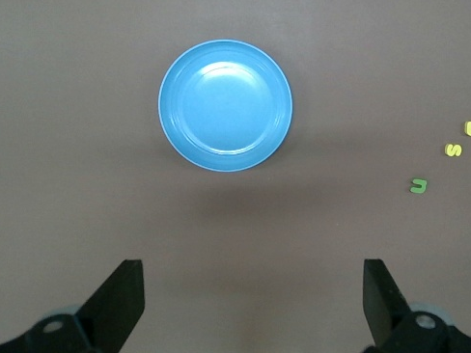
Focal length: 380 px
Robot self-check: advance 10 inches in gripper direction; still short of the blue plate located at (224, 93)? (Y/N)
Y

Say whether the blue plate is left of the gripper. (Y/N)
Y

State the up/down offset of the blue plate from the gripper's pointing line in the end effector's frame.
Roughly 3.0 inches up.

